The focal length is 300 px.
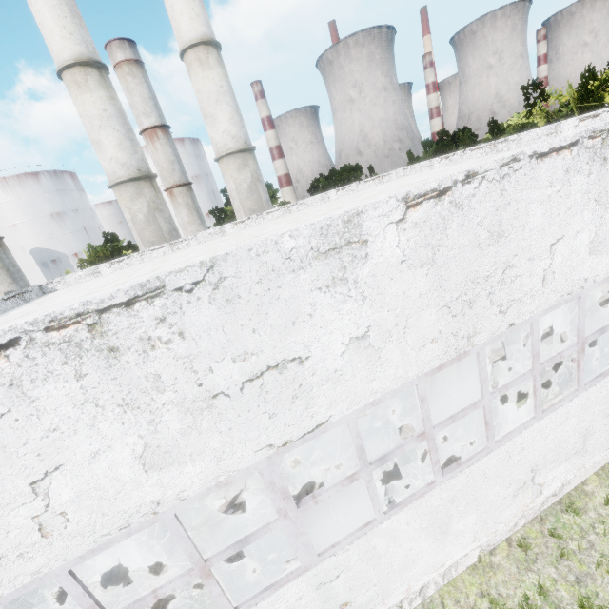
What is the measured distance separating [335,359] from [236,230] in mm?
18314

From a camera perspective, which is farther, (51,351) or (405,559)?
(405,559)

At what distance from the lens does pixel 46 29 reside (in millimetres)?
16281

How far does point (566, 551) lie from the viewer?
20.6 feet

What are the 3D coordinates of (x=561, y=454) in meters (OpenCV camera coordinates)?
(5.84, 3.40, 6.91)

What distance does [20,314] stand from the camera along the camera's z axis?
36.9ft

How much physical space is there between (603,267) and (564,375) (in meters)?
6.55

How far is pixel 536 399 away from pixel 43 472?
805 cm

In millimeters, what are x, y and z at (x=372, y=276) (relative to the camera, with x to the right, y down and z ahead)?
(930, -384, 4160)

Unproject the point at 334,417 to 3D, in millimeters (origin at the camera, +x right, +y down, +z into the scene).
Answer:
(441, 1661, 4484)

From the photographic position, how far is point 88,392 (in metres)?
3.28

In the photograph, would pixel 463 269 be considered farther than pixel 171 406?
Yes

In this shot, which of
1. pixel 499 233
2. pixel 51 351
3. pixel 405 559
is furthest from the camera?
pixel 405 559

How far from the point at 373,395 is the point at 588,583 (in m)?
6.11

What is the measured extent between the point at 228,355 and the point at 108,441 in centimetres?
162

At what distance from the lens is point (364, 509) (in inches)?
328

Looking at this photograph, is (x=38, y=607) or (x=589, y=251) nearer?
(x=589, y=251)

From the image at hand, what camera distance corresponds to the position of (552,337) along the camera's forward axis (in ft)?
41.2

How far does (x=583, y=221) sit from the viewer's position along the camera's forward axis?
5363 millimetres

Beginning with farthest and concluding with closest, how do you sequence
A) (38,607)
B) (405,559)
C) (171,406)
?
1. (38,607)
2. (405,559)
3. (171,406)

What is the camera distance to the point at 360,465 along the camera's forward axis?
5.00 m

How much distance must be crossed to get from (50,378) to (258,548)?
7825 millimetres

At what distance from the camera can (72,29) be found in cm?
1652
